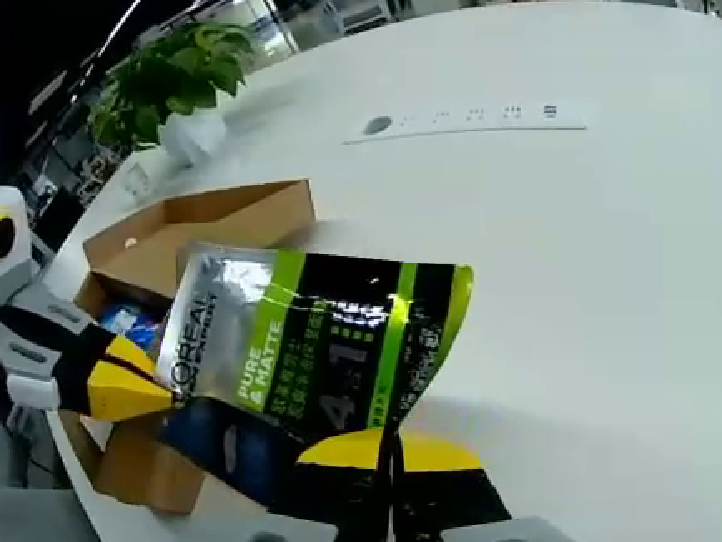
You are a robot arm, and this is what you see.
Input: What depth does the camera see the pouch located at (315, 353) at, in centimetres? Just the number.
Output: 14
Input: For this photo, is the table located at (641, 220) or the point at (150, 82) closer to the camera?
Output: table located at (641, 220)
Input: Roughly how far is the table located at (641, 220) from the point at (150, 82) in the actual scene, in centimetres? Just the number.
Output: 74
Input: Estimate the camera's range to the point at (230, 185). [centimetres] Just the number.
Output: 52
